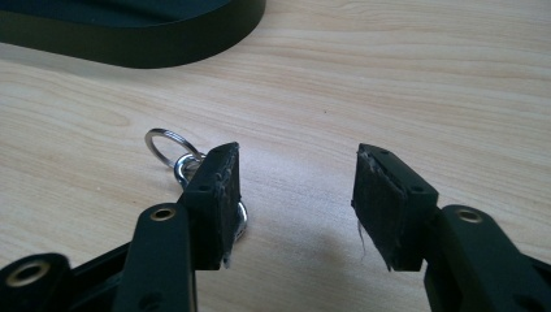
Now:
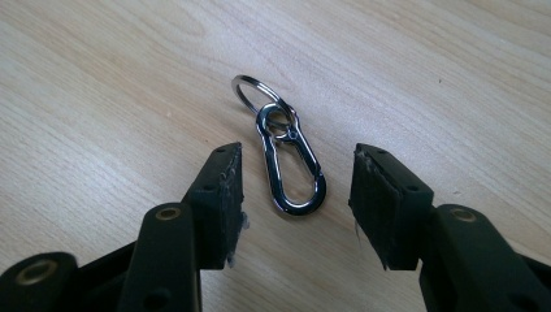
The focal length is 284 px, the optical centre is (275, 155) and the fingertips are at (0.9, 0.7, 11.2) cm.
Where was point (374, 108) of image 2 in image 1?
[275, 141]
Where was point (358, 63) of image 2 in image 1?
[256, 114]
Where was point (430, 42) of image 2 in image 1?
[309, 89]
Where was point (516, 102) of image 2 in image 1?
[389, 112]
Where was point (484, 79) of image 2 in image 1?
[358, 103]
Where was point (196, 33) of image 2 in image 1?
[123, 124]
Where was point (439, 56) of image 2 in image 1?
[319, 96]
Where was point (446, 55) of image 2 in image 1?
[323, 95]
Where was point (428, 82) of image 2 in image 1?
[316, 115]
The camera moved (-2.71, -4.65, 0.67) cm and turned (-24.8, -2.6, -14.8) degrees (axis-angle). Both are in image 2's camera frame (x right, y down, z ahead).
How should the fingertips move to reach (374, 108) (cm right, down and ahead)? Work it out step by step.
Match in image 1: (275, 141)
Lens distortion: small
Corrected for the turn = (275, 141) rotated by (24.8, 2.6, 14.8) degrees = (310, 10)
Parallax in y = 10 - 108 = -98 px
Pixels from centre = 10 - 155 = -145 px
Depth = (focal length · move down - pixels from centre · move ahead) / parallax = (284 · (-4.65) - (-145) · 0.67) / (-98) = (-1320.6 - (-97.15)) / (-98) = -1223.45 / (-98) = 12.5 cm
Right of the camera = (x - centre x) · depth / focal length = (374 - 275) · 12.5 / 284 = 4.4 cm
Down from the camera = (y - centre y) · depth / focal length = (108 - 155) · 12.5 / 284 = -2.1 cm
From the fingertips = (right, down, depth) - fingertips = (4.4, -2.1, 12.5) - (0.9, 0.7, 11.2) = (3.5, -2.8, 1.3) cm
Between the fingers? no
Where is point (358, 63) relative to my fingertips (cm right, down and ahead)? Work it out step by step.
Match in image 1: (256, 114)
Lens distortion: small
Corrected for the turn = (256, 114) rotated by (24.8, 2.6, 14.8) degrees = (298, -30)
Parallax in y = -30 - 63 = -93 px
Pixels from centre = -30 - 155 = -185 px
Depth = (focal length · move down - pixels from centre · move ahead) / parallax = (284 · (-4.65) - (-185) · 0.67) / (-93) = (-1320.6 - (-123.95)) / (-93) = -1196.65 / (-93) = 12.9 cm
Right of the camera = (x - centre x) · depth / focal length = (358 - 275) · 12.9 / 284 = 3.8 cm
Down from the camera = (y - centre y) · depth / focal length = (63 - 155) · 12.9 / 284 = -4.2 cm
From the fingertips = (right, down, depth) - fingertips = (3.8, -4.2, 12.9) - (0.9, 0.7, 11.2) = (2.9, -4.9, 1.7) cm
Between the fingers? no
